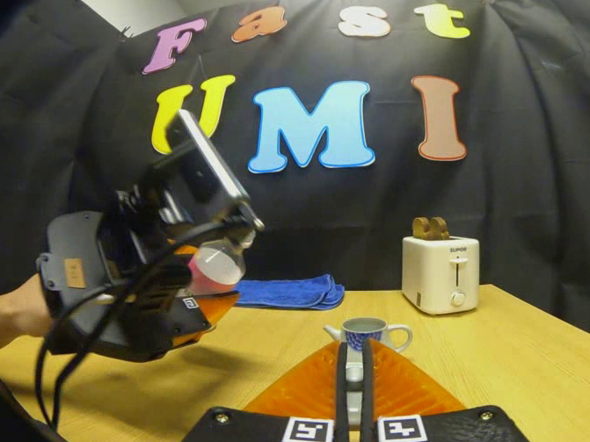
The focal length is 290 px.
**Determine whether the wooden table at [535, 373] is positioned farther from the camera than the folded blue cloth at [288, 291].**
No.

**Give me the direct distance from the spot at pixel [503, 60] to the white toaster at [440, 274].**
Approx. 874 mm.

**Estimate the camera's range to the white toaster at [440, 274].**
Approx. 456 mm.

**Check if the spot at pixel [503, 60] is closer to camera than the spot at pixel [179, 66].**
Yes.

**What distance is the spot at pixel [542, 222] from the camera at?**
Approx. 538 mm.

